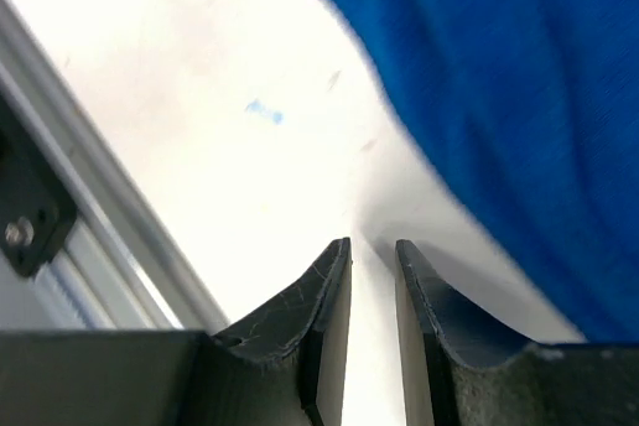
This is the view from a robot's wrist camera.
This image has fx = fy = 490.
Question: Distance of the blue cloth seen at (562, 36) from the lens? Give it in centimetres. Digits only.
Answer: 11.8

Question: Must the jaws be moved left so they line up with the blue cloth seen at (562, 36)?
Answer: no

